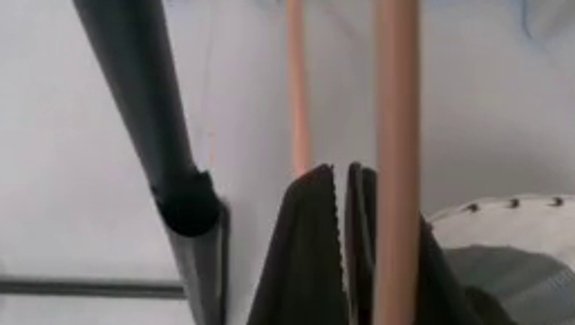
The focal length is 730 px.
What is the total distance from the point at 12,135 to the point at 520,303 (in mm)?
750

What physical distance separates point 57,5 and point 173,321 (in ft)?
1.720

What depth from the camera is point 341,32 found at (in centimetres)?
117.0

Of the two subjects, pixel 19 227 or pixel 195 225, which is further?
pixel 19 227

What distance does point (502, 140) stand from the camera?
113.9 cm

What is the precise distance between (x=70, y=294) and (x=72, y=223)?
0.105 m

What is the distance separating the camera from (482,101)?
3.794 feet

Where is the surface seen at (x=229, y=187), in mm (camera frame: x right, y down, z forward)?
(-86, 37, 1079)

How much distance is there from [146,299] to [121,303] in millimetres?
35

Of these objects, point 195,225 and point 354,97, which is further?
point 354,97

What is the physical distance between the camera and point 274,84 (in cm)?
113.3

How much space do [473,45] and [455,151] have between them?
0.182m

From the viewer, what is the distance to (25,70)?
3.632ft

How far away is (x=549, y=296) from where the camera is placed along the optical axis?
0.829m

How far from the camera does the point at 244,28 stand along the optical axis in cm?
115.9

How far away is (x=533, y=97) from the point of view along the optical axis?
116.5 cm

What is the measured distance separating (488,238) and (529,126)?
471mm

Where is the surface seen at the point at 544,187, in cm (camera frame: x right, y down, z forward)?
(39.7, 3.8, 112.1)

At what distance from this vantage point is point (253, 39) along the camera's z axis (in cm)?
115.5

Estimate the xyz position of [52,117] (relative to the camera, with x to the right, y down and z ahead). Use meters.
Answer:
(-0.351, -0.066, 1.089)
